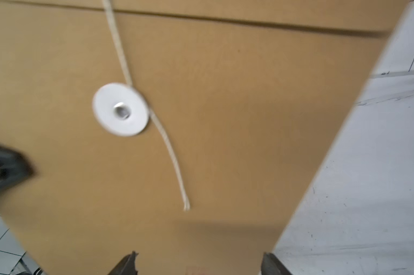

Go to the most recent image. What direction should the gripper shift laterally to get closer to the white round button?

Left.

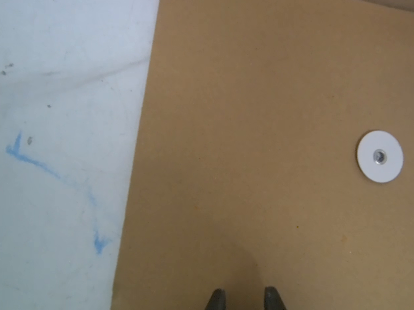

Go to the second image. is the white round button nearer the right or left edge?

Right.

